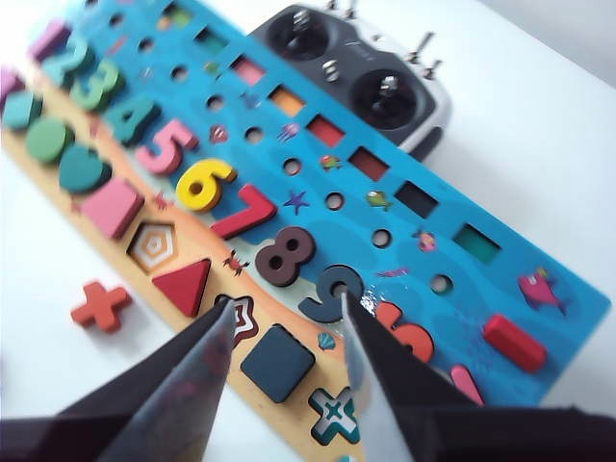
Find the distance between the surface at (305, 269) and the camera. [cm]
About 26.9cm.
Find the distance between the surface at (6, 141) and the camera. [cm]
About 32.1cm.
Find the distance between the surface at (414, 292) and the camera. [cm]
About 25.8cm.
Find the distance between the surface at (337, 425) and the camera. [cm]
About 25.2cm.
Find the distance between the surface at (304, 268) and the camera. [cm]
About 26.9cm.
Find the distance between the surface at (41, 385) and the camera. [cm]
About 26.2cm.
